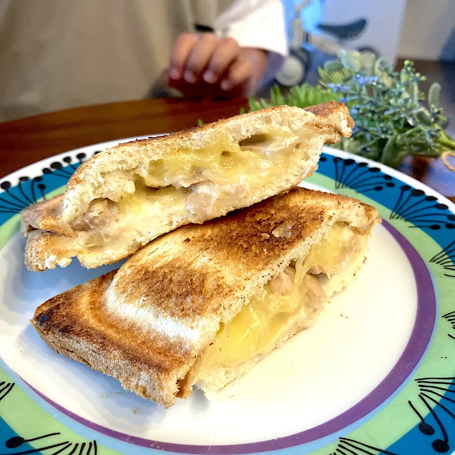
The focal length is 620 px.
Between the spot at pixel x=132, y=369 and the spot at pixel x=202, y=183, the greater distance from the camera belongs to the spot at pixel x=202, y=183.
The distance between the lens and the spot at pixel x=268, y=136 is 0.238 metres.
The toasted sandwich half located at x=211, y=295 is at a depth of 0.212 metres.
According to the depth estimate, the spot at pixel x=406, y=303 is 0.231 metres from the camera.
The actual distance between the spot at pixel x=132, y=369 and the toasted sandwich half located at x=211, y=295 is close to 0.036 metres.
